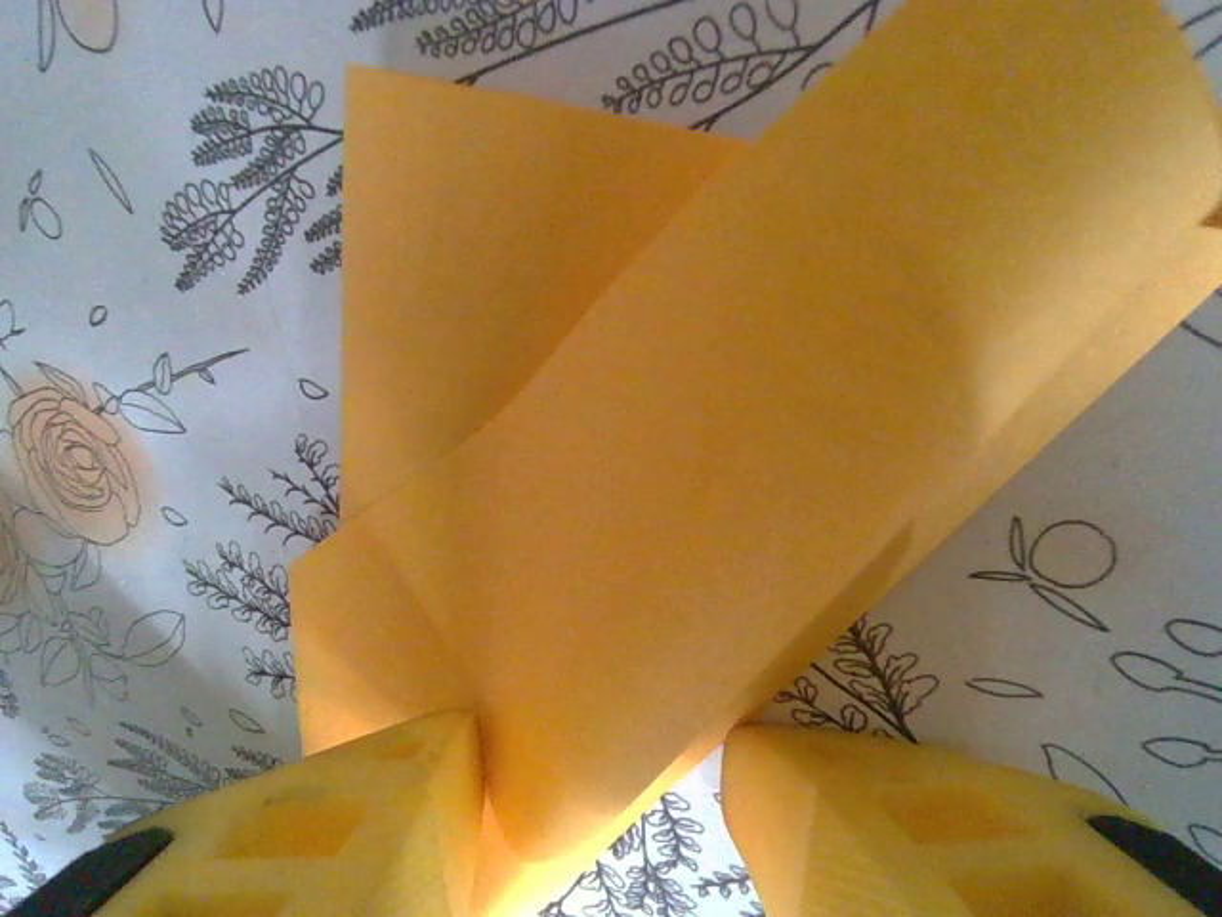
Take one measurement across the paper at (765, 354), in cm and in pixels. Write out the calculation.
Real span: about 3.8 cm
Endpoints: (659, 236), (935, 543)
Span in pixels = sqrt((935 - 659)^2 + (543 - 236)^2) = 413 px
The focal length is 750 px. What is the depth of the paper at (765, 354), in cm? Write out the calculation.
Depth = focal length * real span / span in pixels = 750 * 3.8 / 413 = 6.9 cm
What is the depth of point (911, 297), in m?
0.06
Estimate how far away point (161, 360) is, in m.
0.10
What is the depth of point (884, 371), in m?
0.06
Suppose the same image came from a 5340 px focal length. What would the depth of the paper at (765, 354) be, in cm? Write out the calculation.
Depth = focal length * real span / span in pixels = 5340 * 3.8 / 413 = 49.1 cm
